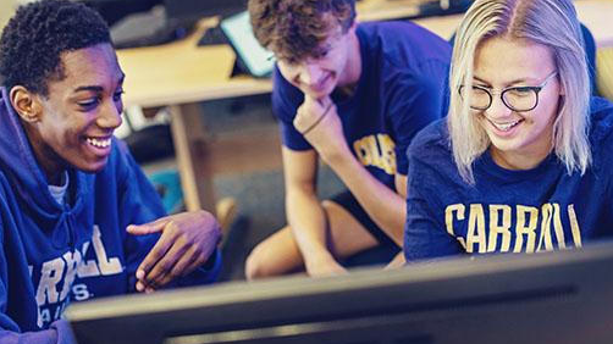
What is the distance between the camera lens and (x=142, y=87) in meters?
2.56

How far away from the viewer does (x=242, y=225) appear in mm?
3302

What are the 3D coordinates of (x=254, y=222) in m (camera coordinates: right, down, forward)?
(-0.19, 0.19, 3.31)

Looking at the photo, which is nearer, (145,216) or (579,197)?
(579,197)

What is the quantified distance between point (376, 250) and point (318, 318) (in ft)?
4.83

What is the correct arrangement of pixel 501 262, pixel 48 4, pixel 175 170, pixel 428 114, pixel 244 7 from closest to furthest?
pixel 501 262 < pixel 48 4 < pixel 428 114 < pixel 244 7 < pixel 175 170

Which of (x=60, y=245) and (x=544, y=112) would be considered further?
(x=60, y=245)

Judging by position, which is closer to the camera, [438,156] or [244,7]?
[438,156]

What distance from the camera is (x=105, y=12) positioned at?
4.14 meters

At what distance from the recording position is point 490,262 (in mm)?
663

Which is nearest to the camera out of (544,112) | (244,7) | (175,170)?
(544,112)

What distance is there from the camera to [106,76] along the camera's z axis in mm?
1502

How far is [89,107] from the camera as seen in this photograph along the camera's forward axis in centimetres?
151

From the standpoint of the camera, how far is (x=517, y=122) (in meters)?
1.30

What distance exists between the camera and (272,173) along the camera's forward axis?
146 inches

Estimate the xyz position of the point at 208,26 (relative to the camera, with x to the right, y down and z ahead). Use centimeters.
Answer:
(-34, -51, 308)

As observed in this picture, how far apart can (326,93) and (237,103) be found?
2526mm

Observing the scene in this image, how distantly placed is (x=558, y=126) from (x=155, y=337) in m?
0.81

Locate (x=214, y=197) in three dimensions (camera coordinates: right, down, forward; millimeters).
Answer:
(-335, 91, 3228)

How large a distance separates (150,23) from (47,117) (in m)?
1.61

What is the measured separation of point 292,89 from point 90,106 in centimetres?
60

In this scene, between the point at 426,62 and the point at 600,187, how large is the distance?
649mm

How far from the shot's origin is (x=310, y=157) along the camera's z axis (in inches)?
83.9
